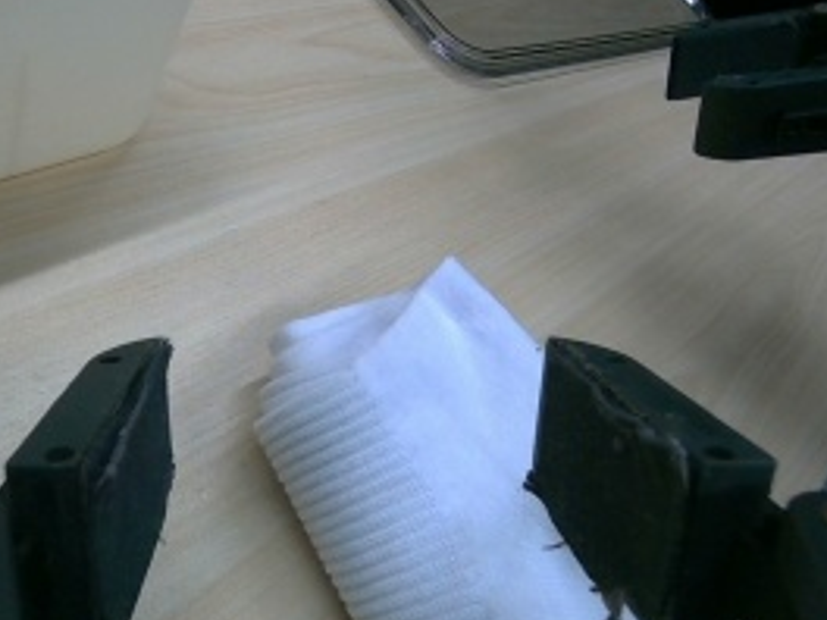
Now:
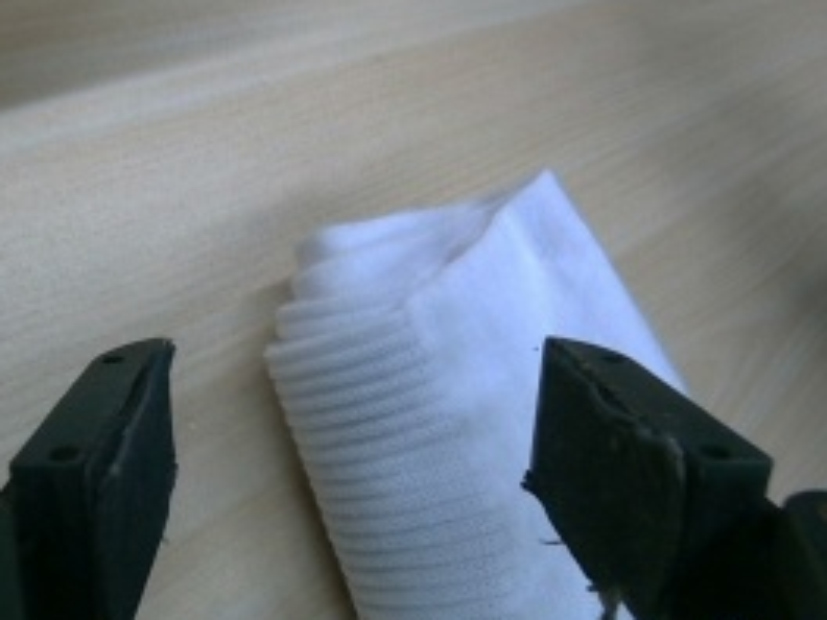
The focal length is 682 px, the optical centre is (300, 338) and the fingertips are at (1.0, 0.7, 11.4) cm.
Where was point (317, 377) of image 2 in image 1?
[294, 431]
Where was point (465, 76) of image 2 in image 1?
[394, 207]
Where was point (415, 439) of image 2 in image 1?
[376, 468]
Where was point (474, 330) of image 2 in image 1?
[410, 379]
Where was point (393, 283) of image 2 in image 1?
[344, 355]
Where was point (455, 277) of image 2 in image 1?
[389, 340]
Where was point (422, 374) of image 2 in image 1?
[375, 416]
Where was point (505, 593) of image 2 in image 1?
[476, 584]
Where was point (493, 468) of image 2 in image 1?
[447, 485]
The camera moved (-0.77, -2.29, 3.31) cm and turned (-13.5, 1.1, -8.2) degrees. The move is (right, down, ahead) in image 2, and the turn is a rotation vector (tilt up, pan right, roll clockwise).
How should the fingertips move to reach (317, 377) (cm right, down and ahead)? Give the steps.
Same point in image 1: (294, 431)
Lens distortion: small
Without the rotation = (294, 431) rotated by (13.5, -1.1, 8.2) degrees = (279, 267)
Shift in y = 267 − 377 = -110 px
Pixels from centre = 267 − 338 = -71 px
Depth = (focal length × move down − pixels from centre × move ahead) / shift = (682 × (-2.29) − (-71) × 3.31) / (-110) = (-1561.78 − (-235.01)) / (-110) = -1326.77 / (-110) = 12.1 cm
Right of the camera = (x − centre x) × depth / focal length = (317 − 300) × 12.1 / 682 = 0.3 cm
Down from the camera = (y − centre y) × depth / focal length = (377 − 338) × 12.1 / 682 = 0.7 cm
Offset = (right, down, depth) − fingertips = (0.3, 0.7, 12.1) − (1.0, 0.7, 11.4) = (-0.7, 0.0, 0.7) cm
Would the fingertips close on that exact spot? maybe
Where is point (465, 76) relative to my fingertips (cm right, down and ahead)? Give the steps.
Same point in image 1: (394, 207)
Lens distortion: small
Without the rotation = (394, 207) rotated by (13.5, -1.1, 8.2) degrees = (418, 46)
Shift in x = 418 − 465 = -47 px
Pixels from centre = 418 − 300 = 118 px
Depth = (focal length × move right − pixels from centre × move ahead) / shift = (682 × (-0.77) − 118 × 3.31) / (-47) = (-525.14 − 390.58) / (-47) = -915.72 / (-47) = 19.5 cm
Right of the camera = (x − centre x) × depth / focal length = (465 − 300) × 19.5 / 682 = 4.7 cm
Down from the camera = (y − centre y) × depth / focal length = (76 − 338) × 19.5 / 682 = -7.5 cm
Offset = (right, down, depth) − fingertips = (4.7, -7.5, 19.5) − (1.0, 0.7, 11.4) = (3.7, -8.2, 8.1) cm
Would the fingertips close on that exact spot? no
